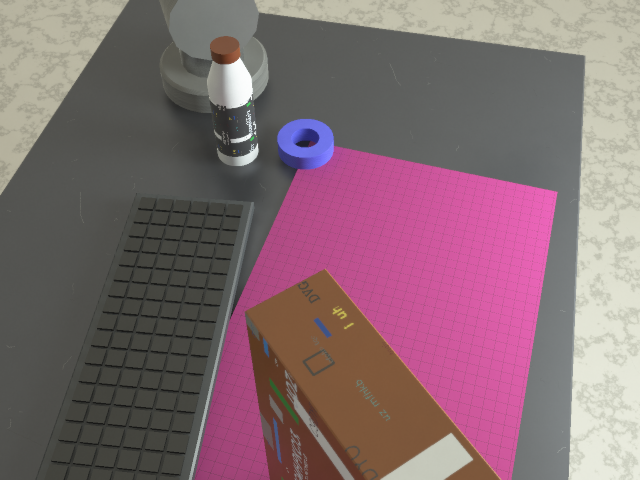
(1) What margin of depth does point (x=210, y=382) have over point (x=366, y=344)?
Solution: 287 mm.
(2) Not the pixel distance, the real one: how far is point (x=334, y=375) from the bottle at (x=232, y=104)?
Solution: 483 mm.
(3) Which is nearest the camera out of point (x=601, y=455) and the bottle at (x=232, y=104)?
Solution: The bottle at (x=232, y=104).
